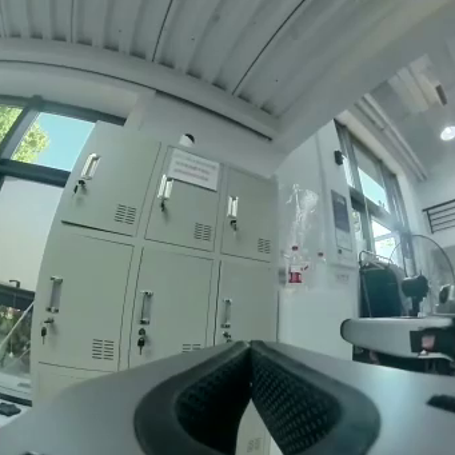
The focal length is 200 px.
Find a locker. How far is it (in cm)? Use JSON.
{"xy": [174, 283], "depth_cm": 67.4}
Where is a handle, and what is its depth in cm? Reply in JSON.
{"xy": [147, 295], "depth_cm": 61.8}
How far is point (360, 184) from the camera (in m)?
3.236
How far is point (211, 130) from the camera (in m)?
1.473
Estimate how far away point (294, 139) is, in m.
1.705
